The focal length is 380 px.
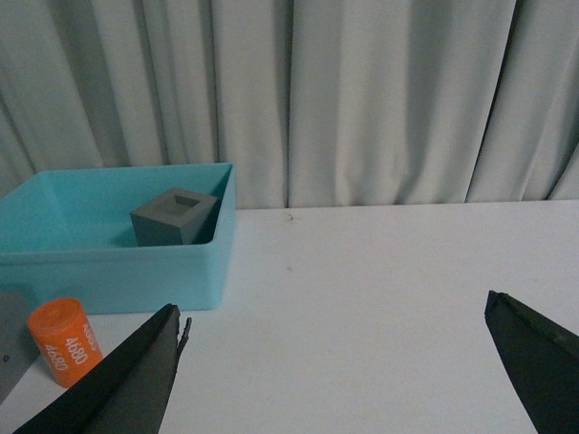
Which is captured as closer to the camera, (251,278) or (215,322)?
(215,322)

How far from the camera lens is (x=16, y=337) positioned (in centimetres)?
38.6

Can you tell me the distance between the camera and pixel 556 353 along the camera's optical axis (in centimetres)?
7.6

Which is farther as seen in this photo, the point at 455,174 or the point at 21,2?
the point at 455,174

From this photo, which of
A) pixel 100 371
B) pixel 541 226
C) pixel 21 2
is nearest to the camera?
pixel 100 371

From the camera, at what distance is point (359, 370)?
393mm

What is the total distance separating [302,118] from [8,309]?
44.5 centimetres

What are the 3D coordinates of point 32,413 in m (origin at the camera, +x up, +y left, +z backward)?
(-0.189, 0.246, -0.358)

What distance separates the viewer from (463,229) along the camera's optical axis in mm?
620

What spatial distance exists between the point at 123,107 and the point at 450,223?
555 mm

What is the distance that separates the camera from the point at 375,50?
1.808ft

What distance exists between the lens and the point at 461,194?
2.241 feet

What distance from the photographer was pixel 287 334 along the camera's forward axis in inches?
17.21

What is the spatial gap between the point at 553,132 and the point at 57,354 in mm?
763

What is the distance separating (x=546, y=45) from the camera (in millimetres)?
531

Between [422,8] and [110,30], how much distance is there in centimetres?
43.0

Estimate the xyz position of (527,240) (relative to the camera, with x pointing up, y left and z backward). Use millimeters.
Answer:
(-37, -371, -589)

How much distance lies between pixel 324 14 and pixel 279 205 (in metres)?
0.319

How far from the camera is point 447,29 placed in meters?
0.525

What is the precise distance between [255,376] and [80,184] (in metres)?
0.445

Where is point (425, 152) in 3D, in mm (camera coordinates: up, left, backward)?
(107, -225, -631)

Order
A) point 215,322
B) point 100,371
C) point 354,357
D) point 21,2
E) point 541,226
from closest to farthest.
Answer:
point 100,371
point 354,357
point 215,322
point 21,2
point 541,226

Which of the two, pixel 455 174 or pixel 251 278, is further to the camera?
pixel 455 174
